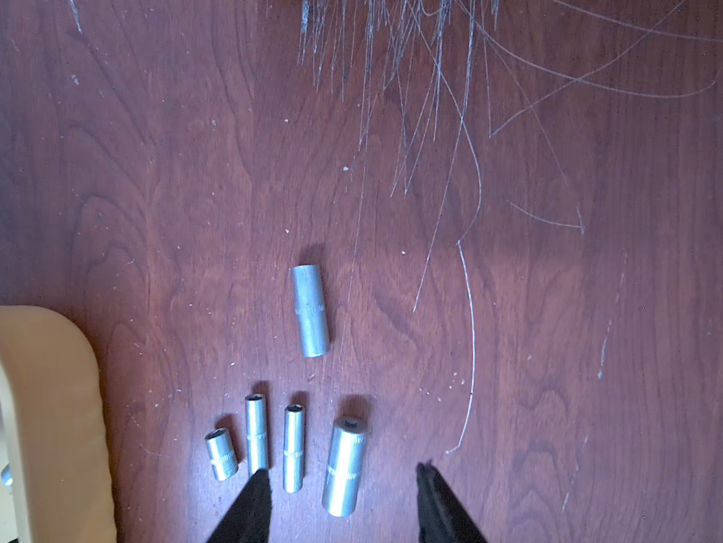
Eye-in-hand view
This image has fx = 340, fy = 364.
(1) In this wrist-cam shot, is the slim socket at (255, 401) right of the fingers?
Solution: no
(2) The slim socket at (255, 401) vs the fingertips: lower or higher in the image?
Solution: higher
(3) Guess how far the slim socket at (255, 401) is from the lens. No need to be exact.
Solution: 19 cm
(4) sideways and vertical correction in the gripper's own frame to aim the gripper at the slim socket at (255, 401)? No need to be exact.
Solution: 6 cm left / 5 cm down
